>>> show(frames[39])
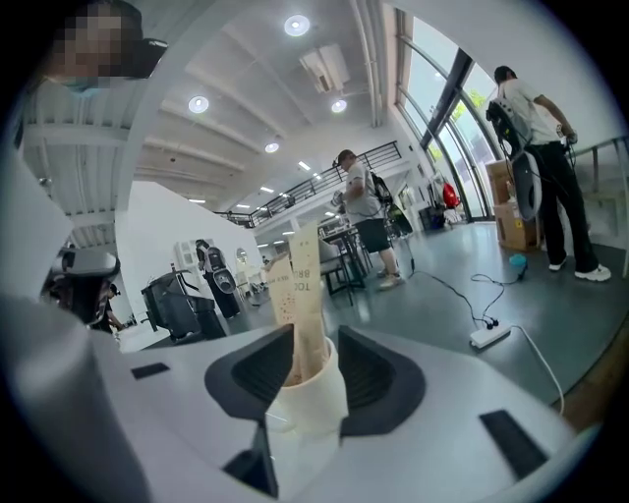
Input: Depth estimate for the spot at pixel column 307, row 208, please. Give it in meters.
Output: Looks like 6.25 m.
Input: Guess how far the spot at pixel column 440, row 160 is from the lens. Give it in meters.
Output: It's 2.90 m away.
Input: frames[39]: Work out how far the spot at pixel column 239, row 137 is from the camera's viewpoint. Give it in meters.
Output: About 4.78 m.
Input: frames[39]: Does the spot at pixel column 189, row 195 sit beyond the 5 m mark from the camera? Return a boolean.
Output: true
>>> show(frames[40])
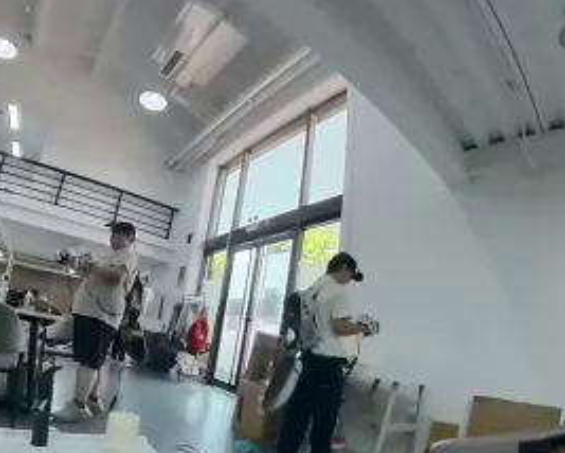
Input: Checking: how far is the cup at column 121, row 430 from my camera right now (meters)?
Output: 0.61 m.
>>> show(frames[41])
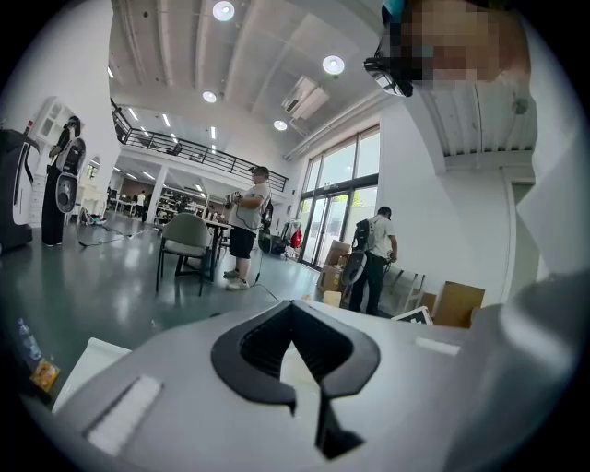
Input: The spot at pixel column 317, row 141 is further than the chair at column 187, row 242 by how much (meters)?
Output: Roughly 3.87 m.
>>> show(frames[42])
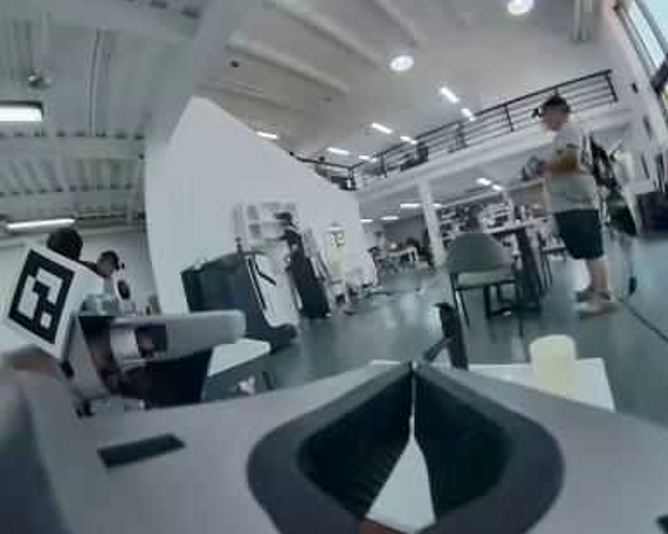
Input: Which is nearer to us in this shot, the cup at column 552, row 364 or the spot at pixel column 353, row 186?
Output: The cup at column 552, row 364 is nearer the lens.
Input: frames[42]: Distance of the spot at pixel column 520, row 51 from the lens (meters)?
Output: About 3.87 m from the camera.
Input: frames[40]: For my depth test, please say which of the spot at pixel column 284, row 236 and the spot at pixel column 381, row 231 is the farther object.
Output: It's the spot at pixel column 284, row 236.
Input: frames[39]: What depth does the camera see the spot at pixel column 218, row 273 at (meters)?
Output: I'd say 2.47 m.
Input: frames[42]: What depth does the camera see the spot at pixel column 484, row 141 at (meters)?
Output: Roughly 4.90 m.
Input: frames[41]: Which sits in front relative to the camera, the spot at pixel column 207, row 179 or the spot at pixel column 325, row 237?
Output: The closer one is the spot at pixel column 325, row 237.
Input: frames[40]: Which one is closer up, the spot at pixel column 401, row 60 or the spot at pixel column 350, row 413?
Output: The closer one is the spot at pixel column 401, row 60.
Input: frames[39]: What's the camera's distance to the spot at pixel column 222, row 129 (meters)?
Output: It's about 4.12 m away.
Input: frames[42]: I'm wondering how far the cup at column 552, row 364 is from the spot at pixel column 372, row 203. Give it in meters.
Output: ~7.55 m
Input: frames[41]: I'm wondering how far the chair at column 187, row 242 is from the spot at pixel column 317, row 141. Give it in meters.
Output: 5.72 m or so.
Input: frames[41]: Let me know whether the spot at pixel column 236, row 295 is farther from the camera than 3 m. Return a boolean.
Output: false
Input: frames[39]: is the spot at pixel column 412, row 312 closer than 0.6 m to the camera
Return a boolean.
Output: false
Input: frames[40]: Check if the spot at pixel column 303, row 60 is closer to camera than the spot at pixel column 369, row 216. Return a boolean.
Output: false
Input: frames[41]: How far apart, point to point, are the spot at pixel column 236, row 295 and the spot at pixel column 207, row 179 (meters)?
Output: The distance is about 5.39 m.
